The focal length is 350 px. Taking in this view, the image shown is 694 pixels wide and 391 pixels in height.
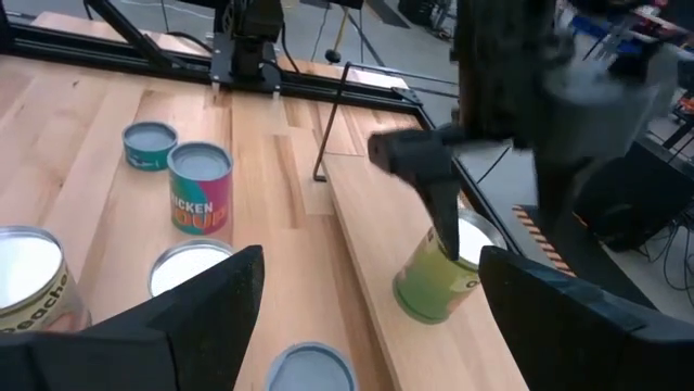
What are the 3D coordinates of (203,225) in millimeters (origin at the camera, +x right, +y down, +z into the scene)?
(-156, 30, 387)

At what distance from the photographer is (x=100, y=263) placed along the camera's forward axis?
1.116 ft

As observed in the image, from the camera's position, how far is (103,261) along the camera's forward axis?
34.3cm

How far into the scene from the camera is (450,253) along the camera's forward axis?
0.273 metres

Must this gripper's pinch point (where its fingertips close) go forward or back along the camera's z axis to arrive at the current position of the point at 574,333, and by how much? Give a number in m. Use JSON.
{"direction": "back", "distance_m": 0.039}

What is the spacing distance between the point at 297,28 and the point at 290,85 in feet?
8.784

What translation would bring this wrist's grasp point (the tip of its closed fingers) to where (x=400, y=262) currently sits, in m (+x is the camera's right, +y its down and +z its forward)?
(0.052, 0.053, 0.284)

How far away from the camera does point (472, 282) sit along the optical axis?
0.978 ft

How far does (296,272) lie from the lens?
400 mm

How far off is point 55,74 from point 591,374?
70.1 cm

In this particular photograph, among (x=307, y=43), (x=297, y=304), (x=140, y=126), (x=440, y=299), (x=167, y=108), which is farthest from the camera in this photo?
(x=307, y=43)

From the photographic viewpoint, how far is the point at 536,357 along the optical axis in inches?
3.21

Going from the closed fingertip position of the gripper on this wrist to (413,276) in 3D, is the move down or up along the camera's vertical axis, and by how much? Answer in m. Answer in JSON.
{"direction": "down", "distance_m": 0.055}

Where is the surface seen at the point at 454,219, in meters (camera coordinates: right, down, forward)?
(0.079, 0.016, 0.251)

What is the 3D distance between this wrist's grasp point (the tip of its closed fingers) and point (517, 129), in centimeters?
16.2

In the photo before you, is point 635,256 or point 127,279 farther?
point 635,256

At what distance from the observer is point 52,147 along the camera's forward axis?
42.6cm

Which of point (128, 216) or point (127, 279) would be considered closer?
point (127, 279)

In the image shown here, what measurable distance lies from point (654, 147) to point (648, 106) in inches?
94.30

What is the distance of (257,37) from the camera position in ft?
1.940

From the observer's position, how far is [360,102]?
0.731 m

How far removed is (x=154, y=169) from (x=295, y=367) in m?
0.325

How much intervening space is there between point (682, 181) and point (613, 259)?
53.2 cm

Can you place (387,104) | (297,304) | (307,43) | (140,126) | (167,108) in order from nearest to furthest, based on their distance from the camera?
(297,304)
(140,126)
(167,108)
(387,104)
(307,43)

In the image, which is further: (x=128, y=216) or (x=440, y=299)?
(x=128, y=216)

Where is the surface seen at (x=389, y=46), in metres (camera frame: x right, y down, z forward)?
(0.456, -1.534, 3.548)
